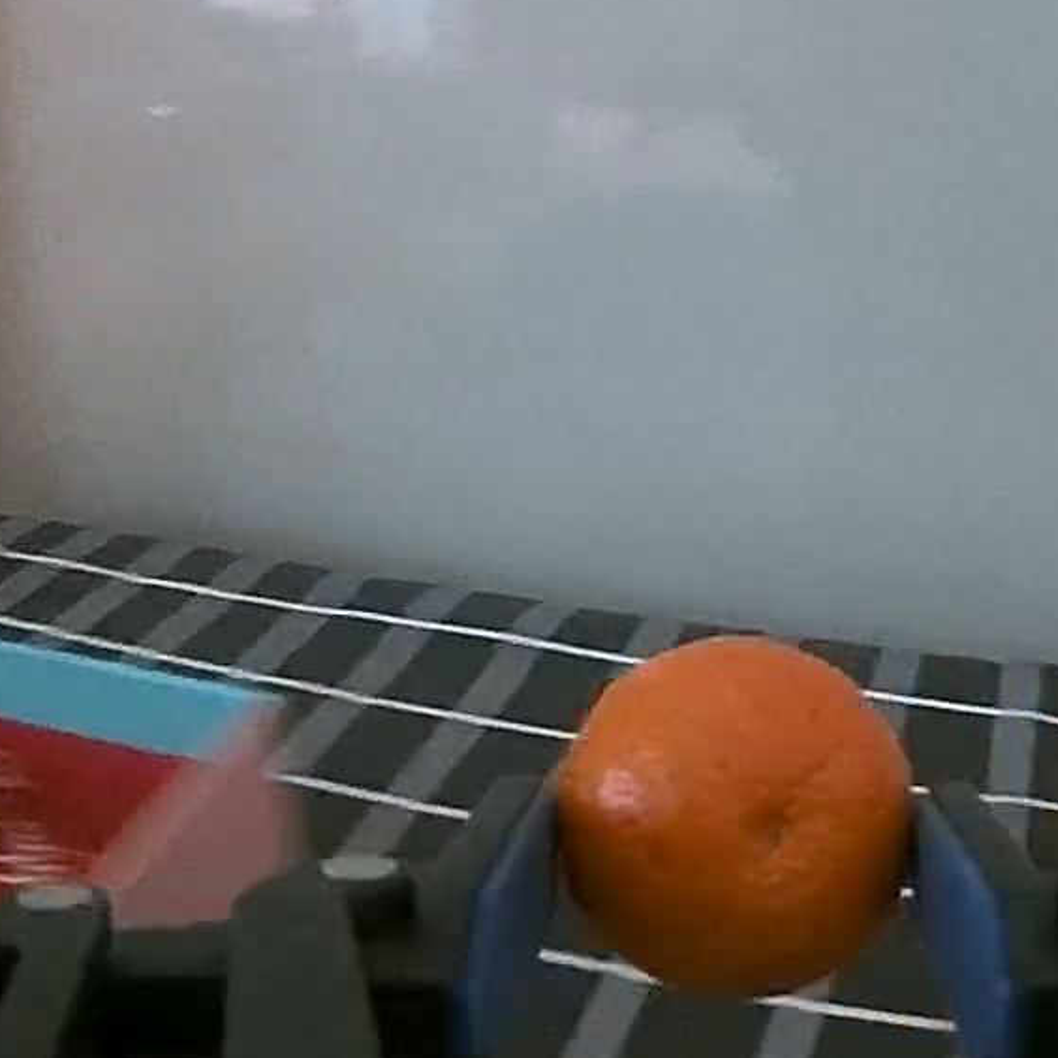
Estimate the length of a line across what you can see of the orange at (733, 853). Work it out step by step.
Actual size: about 3.6 cm
Edge pixels: (733, 636), (733, 996)
Apparent size = 996 - 636 = 360 px
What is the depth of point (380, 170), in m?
0.479
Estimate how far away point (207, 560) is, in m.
0.494
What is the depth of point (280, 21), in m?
0.472
